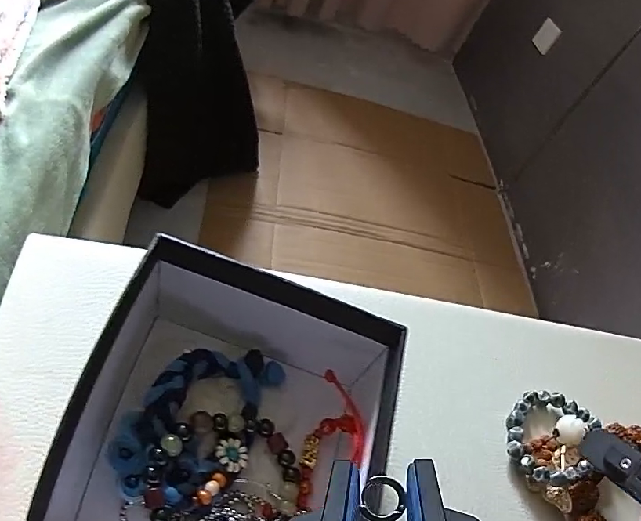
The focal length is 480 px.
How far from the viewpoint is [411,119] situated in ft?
4.050

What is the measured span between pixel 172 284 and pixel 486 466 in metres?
0.173

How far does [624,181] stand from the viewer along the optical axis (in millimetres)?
756

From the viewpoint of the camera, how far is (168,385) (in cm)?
17.3

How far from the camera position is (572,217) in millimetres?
885

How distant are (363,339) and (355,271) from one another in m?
0.673

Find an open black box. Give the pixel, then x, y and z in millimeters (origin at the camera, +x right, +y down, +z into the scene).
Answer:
(219, 306), at (-41, 18, 194)

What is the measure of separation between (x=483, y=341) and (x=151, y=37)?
48.7 cm

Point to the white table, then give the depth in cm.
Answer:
(517,369), 25.9 cm

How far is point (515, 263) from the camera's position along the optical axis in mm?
1007

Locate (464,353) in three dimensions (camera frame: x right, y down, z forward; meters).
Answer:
(0.079, 0.051, 0.254)

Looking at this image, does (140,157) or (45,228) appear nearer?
(45,228)

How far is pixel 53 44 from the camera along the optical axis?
0.324 metres

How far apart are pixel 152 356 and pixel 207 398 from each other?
3.4cm

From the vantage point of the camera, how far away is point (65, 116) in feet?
0.992

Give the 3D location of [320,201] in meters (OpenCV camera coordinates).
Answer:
(0.000, -0.115, 0.941)

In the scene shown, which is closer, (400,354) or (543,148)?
(400,354)

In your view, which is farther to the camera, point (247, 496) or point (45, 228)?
point (45, 228)

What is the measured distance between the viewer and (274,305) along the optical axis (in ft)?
0.609

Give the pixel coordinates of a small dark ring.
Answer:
(382, 501)
